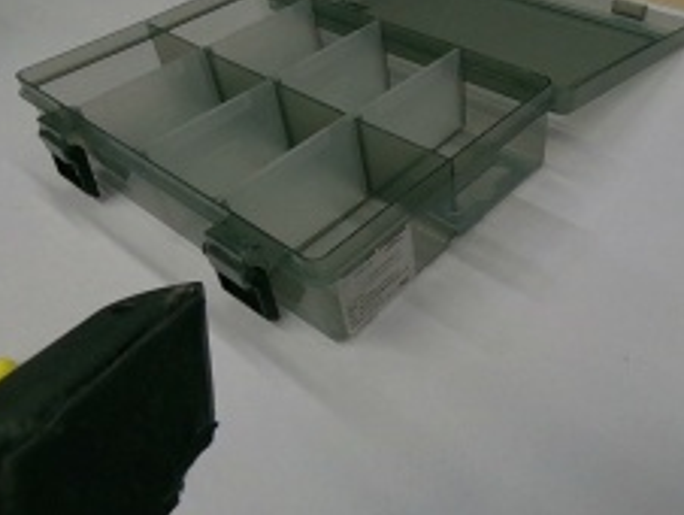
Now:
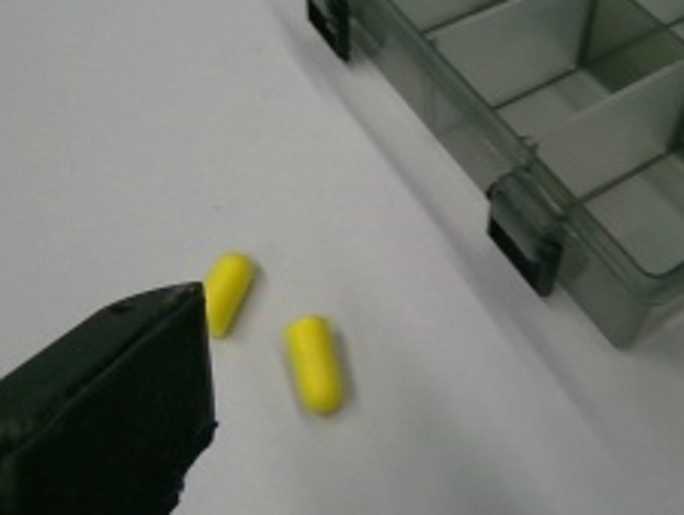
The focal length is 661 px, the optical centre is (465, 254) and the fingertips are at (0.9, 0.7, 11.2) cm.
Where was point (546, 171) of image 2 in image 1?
[240, 220]
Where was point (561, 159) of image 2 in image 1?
[252, 209]
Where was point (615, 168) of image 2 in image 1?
[321, 216]
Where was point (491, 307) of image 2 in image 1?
[234, 342]
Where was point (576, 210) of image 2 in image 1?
[265, 240]
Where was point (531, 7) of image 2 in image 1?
[226, 115]
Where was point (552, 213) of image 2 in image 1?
[246, 246]
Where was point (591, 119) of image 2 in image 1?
[275, 174]
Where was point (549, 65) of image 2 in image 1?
[262, 157]
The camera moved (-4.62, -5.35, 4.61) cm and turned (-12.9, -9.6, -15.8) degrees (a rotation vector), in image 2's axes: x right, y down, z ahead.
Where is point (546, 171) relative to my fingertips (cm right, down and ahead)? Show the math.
Match in image 1: (240, 220)
Lens distortion: small
With the camera's turn undone = (240, 220) rotated by (12.9, 9.6, 15.8) degrees = (388, 26)
Shift in x = 388 − 546 = -158 px
Pixels from centre = 388 − 465 = -77 px
Depth = (focal length × move right − pixels from centre × move ahead) ÷ shift = (661 × (-4.62) − (-77) × 4.61) ÷ (-158) = (-3053.82 − (-354.97)) ÷ (-158) = -2698.85 ÷ (-158) = 17.1 cm
Right of the camera = (x − centre x) × depth ÷ focal length = (546 − 465) × 17.1 ÷ 661 = 2.1 cm
Down from the camera = (y − centre y) × depth ÷ focal length = (171 − 254) × 17.1 ÷ 661 = -2.1 cm
From the fingertips = (right, down, depth) − fingertips = (2.1, -2.1, 17.1) − (0.9, 0.7, 11.2) = (1.2, -2.8, 5.9) cm
Between the fingers? no
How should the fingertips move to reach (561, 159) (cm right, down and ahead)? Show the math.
Match in image 1: (252, 209)
Lens distortion: small
With the camera's turn undone = (252, 209) rotated by (12.9, 9.6, 15.8) degrees = (402, 18)
Shift in x = 402 − 561 = -159 px
Pixels from centre = 402 − 465 = -63 px
Depth = (focal length × move right − pixels from centre × move ahead) ÷ shift = (661 × (-4.62) − (-63) × 4.61) ÷ (-159) = (-3053.82 − (-290.43)) ÷ (-159) = -2763.39 ÷ (-159) = 17.4 cm
Right of the camera = (x − centre x) × depth ÷ focal length = (561 − 465) × 17.4 ÷ 661 = 2.5 cm
Down from the camera = (y − centre y) × depth ÷ focal length = (159 − 254) × 17.4 ÷ 661 = -2.5 cm
From the fingertips = (right, down, depth) − fingertips = (2.5, -2.5, 17.4) − (0.9, 0.7, 11.2) = (1.6, -3.2, 6.2) cm
Between the fingers? no
